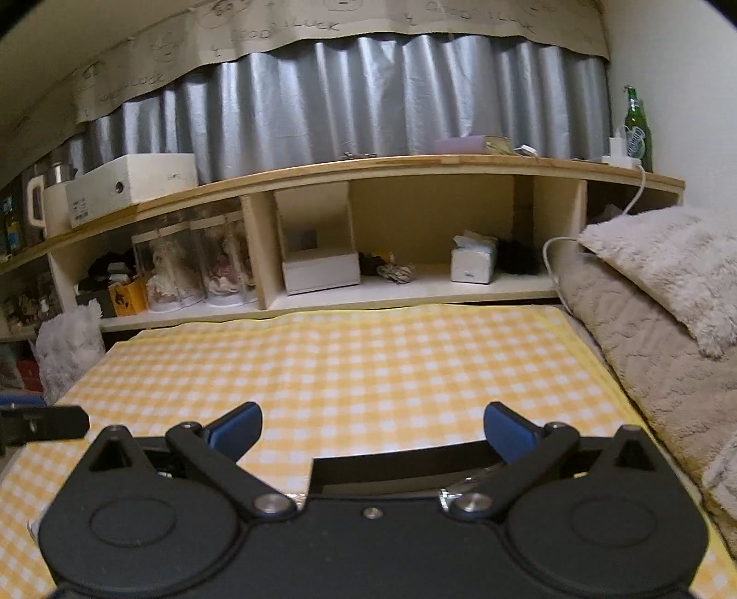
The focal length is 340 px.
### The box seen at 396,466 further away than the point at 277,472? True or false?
false

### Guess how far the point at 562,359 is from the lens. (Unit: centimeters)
Its depth is about 51.2 cm.

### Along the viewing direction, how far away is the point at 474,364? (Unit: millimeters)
Its depth is about 529 mm.

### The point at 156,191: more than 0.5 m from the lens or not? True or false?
true

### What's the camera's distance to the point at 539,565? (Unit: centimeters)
Estimated at 3.7 cm.

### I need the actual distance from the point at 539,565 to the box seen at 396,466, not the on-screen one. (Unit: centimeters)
I get 30.8 cm.

